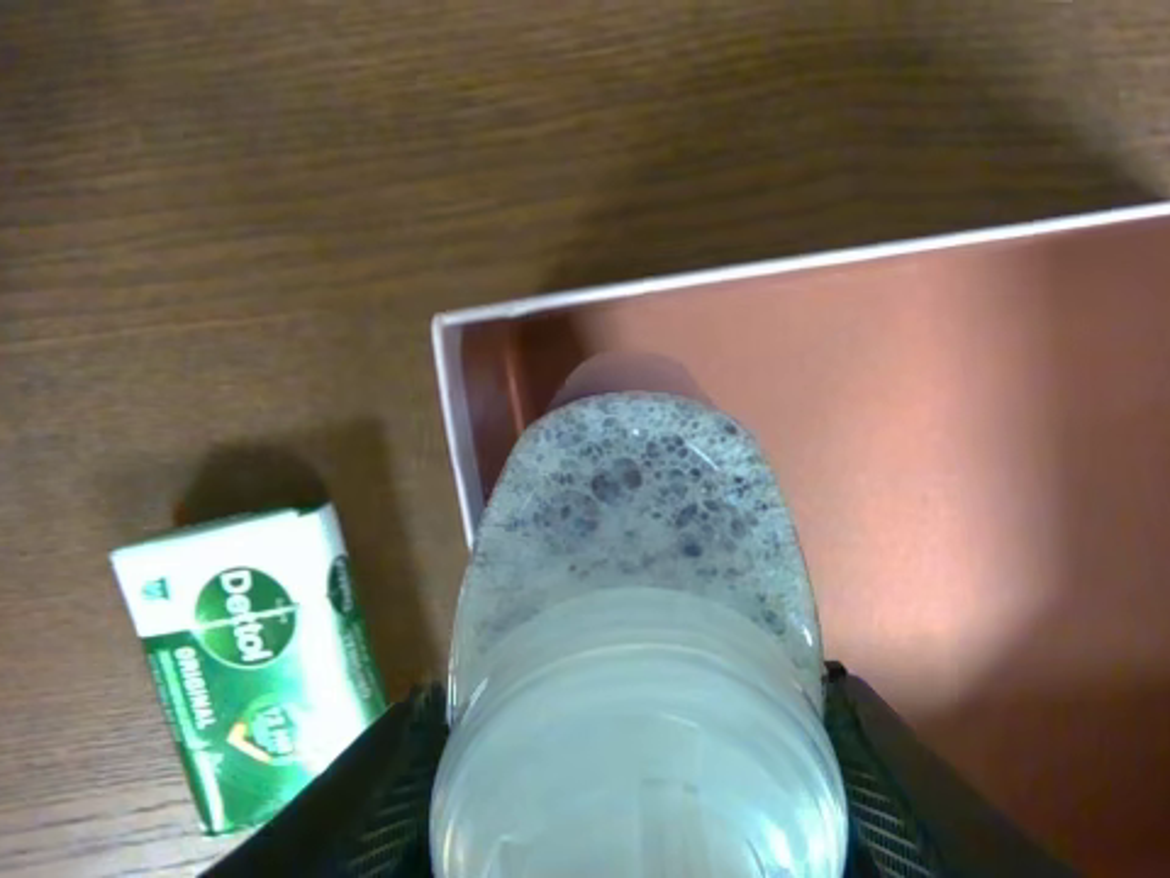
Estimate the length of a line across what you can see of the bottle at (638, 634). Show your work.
Real size ≈ 4.2 cm
Edge pixels: (454, 634), (820, 634)
Apparent size = 820 − 454 = 366 px
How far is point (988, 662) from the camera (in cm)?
23.8
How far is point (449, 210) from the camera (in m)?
0.222
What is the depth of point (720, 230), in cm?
22.2
